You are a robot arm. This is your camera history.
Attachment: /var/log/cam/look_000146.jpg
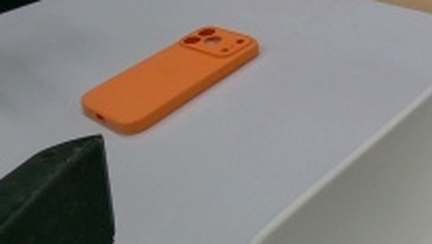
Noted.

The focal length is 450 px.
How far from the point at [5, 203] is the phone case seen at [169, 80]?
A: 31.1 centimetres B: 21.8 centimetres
A
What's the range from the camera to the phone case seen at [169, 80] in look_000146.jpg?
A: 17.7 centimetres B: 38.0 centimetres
B
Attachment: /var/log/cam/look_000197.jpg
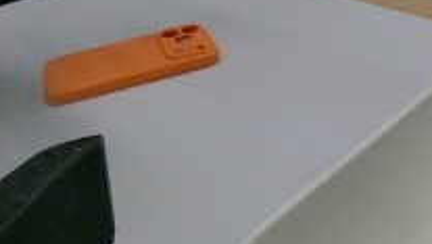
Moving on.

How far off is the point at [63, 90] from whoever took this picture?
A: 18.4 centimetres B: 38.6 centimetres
B
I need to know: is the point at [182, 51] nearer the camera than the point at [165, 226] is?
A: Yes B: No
B
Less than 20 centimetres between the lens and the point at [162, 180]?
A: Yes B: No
B
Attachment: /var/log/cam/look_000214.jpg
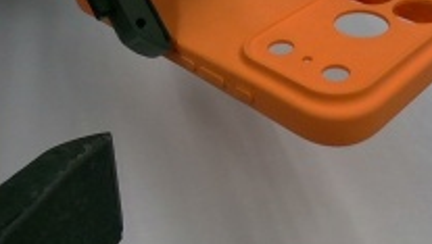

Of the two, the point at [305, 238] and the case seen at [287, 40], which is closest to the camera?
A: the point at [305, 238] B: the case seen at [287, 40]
B
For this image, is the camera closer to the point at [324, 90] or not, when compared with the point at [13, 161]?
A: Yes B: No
A
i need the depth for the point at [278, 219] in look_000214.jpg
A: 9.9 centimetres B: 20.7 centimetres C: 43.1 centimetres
B
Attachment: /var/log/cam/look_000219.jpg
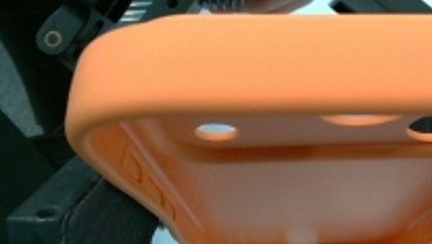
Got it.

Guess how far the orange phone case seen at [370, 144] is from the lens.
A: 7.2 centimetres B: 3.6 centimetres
A
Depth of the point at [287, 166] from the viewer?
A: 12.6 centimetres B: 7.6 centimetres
B
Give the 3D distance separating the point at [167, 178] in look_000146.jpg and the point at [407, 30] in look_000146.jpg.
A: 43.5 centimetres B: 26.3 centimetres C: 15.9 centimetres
B
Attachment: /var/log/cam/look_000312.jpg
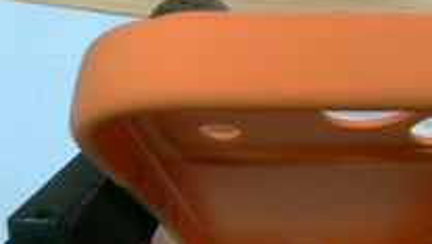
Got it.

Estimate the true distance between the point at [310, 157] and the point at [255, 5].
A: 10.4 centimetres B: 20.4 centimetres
B
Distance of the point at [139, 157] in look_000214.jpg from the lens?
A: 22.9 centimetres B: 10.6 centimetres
A
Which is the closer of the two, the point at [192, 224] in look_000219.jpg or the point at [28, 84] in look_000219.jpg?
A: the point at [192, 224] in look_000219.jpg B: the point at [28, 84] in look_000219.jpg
A
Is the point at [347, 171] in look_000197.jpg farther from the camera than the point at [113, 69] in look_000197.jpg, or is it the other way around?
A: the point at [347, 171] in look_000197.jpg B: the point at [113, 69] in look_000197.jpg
B
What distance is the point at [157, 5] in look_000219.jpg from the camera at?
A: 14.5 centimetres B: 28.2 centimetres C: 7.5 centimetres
A
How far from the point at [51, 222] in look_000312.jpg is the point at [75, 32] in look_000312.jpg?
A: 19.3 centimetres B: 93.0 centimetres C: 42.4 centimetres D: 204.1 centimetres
A
